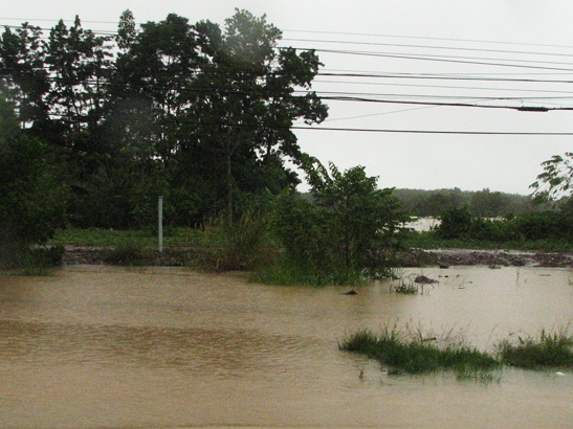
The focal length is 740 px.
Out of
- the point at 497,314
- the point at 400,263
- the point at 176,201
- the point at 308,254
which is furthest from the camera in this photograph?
the point at 176,201

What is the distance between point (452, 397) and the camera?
7759 millimetres

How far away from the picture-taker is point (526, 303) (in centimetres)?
1540

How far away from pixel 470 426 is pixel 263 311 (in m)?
7.11

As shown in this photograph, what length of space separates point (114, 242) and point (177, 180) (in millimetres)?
10643

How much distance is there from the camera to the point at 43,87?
42643mm

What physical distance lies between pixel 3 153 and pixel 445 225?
2158 centimetres

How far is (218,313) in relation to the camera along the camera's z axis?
13239 mm

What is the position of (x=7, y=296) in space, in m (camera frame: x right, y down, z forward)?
(-5.56, 1.64, 14.85)

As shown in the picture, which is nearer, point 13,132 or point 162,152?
point 13,132

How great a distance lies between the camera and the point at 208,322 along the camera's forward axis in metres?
12.2

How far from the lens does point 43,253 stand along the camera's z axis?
20.6 meters

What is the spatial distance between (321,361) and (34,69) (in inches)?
1425

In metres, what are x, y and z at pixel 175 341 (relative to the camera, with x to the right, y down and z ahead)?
(-1.57, 1.80, 10.51)

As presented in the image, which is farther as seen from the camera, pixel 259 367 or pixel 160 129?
pixel 160 129

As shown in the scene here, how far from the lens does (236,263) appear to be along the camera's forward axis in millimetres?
20859

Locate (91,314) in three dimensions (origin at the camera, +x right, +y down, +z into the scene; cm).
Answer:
(-333, 171, 1272)

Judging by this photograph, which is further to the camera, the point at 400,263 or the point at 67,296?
the point at 400,263

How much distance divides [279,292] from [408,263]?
8.78m

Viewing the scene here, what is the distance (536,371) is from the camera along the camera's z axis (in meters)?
9.00

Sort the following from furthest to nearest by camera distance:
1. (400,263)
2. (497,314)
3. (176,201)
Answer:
1. (176,201)
2. (400,263)
3. (497,314)

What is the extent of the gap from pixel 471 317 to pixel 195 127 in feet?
78.6

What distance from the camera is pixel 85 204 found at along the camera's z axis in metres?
37.5
